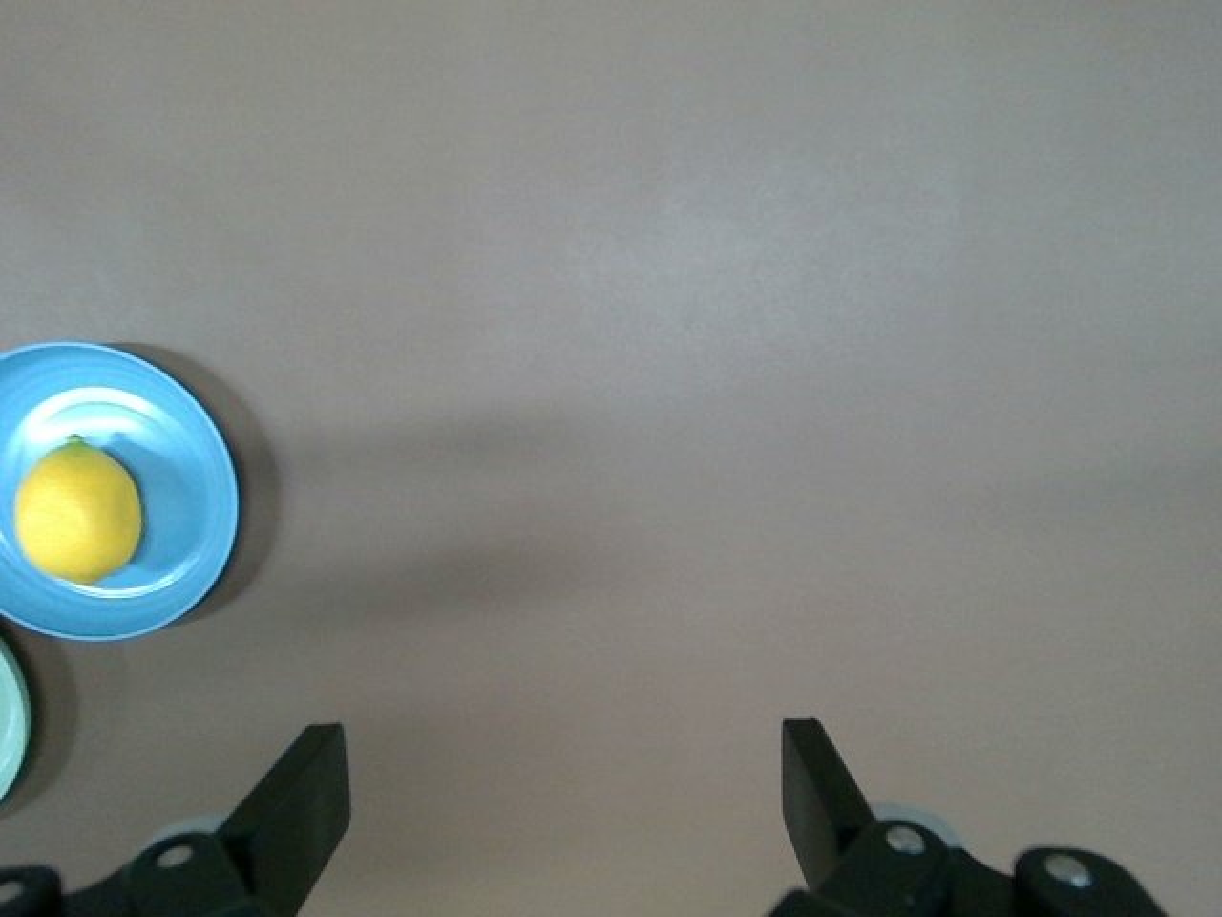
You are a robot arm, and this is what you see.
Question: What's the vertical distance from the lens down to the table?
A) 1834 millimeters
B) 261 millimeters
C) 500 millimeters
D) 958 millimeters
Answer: C) 500 millimeters

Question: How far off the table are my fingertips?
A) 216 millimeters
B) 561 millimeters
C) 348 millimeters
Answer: C) 348 millimeters

